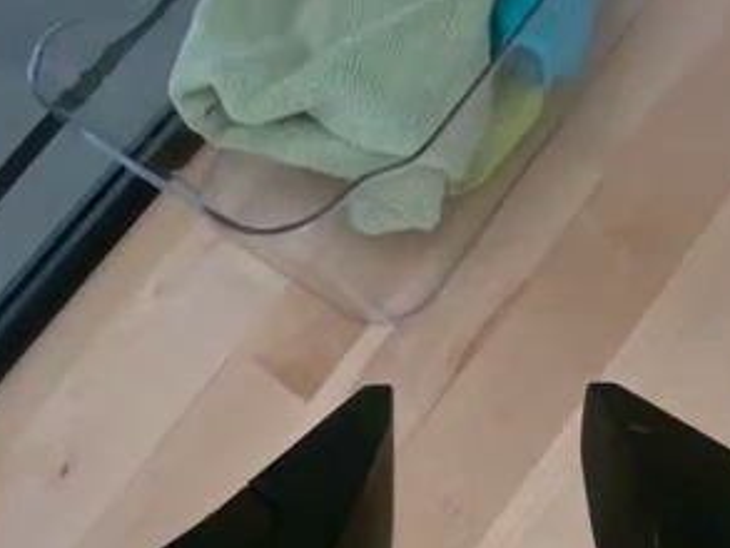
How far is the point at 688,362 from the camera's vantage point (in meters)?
0.29

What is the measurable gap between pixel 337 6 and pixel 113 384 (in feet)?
0.66

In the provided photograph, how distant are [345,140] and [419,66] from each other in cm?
4.2

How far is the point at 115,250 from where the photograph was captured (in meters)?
0.42

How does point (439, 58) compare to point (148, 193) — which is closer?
point (439, 58)

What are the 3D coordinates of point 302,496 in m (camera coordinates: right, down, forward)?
(-0.006, 0.020, 0.074)

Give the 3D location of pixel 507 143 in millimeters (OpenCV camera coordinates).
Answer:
(62, -57, 348)

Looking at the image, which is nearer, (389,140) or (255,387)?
(389,140)

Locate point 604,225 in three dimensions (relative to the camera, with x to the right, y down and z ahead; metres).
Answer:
(0.099, -0.020, 0.330)

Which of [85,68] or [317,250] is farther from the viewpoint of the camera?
[85,68]

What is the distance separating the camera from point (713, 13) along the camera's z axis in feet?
1.17

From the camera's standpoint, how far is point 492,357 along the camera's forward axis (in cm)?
32.3

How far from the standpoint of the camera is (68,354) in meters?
0.40

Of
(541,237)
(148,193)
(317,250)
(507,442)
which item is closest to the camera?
(507,442)

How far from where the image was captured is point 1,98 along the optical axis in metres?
1.99

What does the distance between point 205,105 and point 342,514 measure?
1.013 feet

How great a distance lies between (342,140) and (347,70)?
0.091 ft

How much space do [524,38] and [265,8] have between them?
0.11 meters

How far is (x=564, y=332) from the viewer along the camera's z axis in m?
0.32

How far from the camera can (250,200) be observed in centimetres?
40.1

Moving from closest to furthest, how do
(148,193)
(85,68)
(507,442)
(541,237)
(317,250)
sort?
1. (507,442)
2. (541,237)
3. (317,250)
4. (148,193)
5. (85,68)

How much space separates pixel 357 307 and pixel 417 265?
0.105 ft

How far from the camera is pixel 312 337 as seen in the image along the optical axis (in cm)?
35.6
